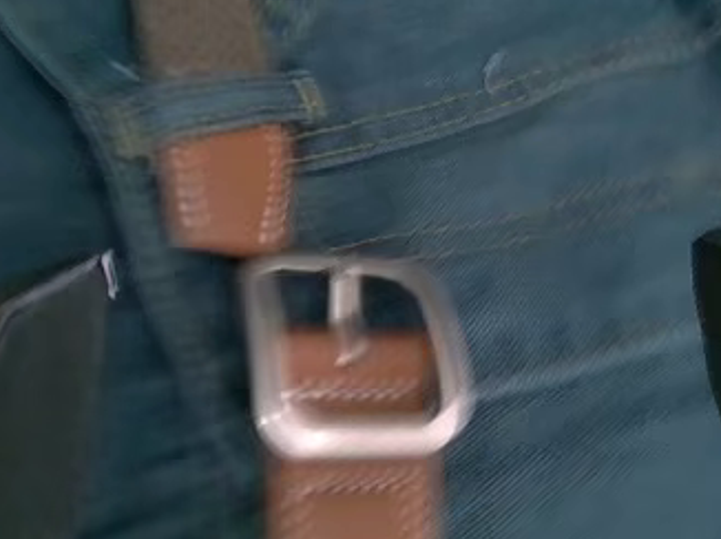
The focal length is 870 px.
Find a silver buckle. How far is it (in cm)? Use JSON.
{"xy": [348, 438], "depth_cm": 13.7}
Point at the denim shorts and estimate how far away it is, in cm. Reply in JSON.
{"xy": [596, 16], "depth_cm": 19.0}
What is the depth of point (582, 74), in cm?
18.5
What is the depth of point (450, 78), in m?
0.176
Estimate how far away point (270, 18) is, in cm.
16.6
